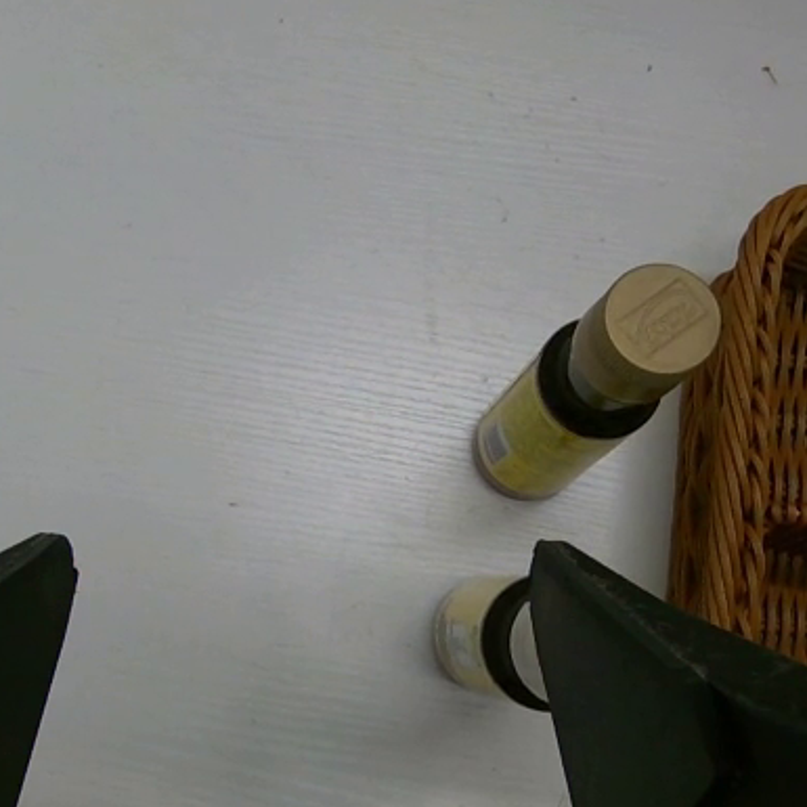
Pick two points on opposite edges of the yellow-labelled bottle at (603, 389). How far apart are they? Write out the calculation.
Physical span ≈ 3.5 cm
Endpoints: (551, 337), (640, 426)
Span in the image = √((640 − 551)² + (426 − 337)²) = 126 px
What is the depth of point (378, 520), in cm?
33.4
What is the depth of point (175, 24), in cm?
38.0
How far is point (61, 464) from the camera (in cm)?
34.2
